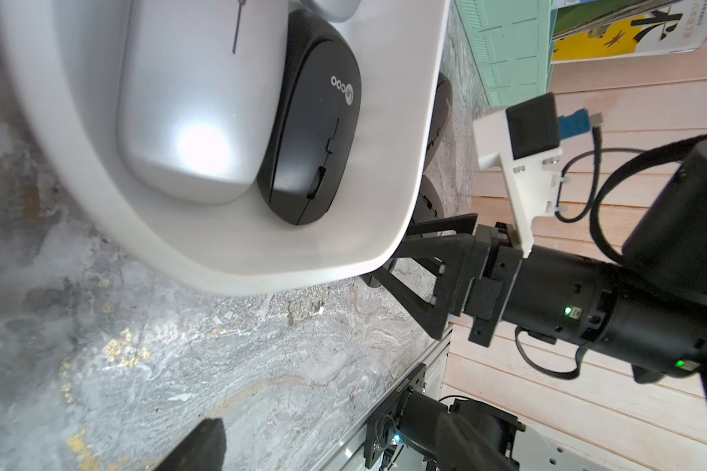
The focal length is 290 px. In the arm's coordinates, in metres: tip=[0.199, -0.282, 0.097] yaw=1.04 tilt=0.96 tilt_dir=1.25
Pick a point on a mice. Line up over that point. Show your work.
Mice: pixel (205, 58)
Where the gripper would land: (193, 342)
Gap right in the image ≈ 0.003 m
Gap up in the image ≈ 0.108 m
Image right, in the arm's axes = (cos(yaw), sin(yaw)) = (cos(1.04), sin(1.04)) = (0.506, 0.862)
Image up, in the arm's axes = (-sin(yaw), cos(yaw)) = (-0.862, 0.506)
Move = gap right × image right + gap up × image up = 0.003 × (0.506, 0.862) + 0.108 × (-0.862, 0.506) = (-0.092, 0.057) m
New position = tip + move = (0.199, -0.282) + (-0.092, 0.057) = (0.107, -0.225) m
Length of the move = √((-0.092)² + 0.057²) = 0.108 m
Lined up before the move (within 0.02 m)? 0.108 ≥ 0.02, so no
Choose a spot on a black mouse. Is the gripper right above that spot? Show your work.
Black mouse: pixel (319, 106)
Where the gripper would land: (193, 342)
Gap right in the image ≈ 0.056 m
Gap up in the image ≈ 0.102 m
Image right, in the arm's axes = (cos(yaw), sin(yaw)) = (cos(1.04), sin(1.04)) = (0.506, 0.862)
Image up, in the arm's axes = (-sin(yaw), cos(yaw)) = (-0.862, 0.506)
Move = gap right × image right + gap up × image up = 0.056 × (0.506, 0.862) + 0.102 × (-0.862, 0.506) = (-0.060, 0.100) m
New position = tip + move = (0.199, -0.282) + (-0.060, 0.100) = (0.139, -0.182) m
Length of the move = √((-0.060)² + 0.100²) = 0.117 m
Lined up (within 0.02 m)? 0.117 ≥ 0.02, so no
